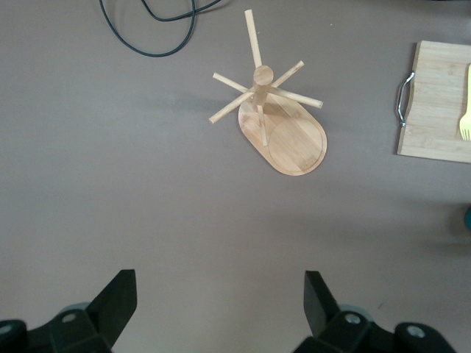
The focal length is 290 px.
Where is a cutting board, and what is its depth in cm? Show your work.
Location: (430, 135)
Edge pixels: (433, 158), (446, 43)
Apparent size = √((446 - 433)² + (158 - 43)²) = 116 px
Physical size ≈ 23.8 cm
Distance from the camera = focal length · physical size / apparent size = 290 · 23.8 / 116 = 59.5 cm
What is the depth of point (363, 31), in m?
0.61
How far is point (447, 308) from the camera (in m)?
0.67
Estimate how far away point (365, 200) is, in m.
0.65
